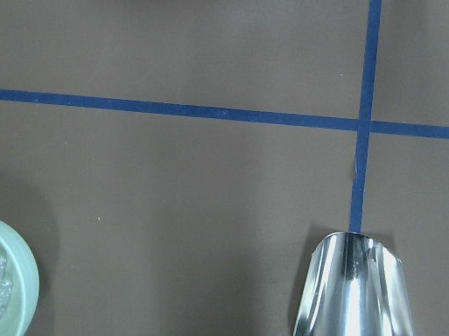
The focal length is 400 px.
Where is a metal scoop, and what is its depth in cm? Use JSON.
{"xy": [354, 291], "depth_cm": 32.0}
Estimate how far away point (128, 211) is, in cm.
35.5
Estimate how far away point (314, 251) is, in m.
0.33
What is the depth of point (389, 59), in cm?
34.0
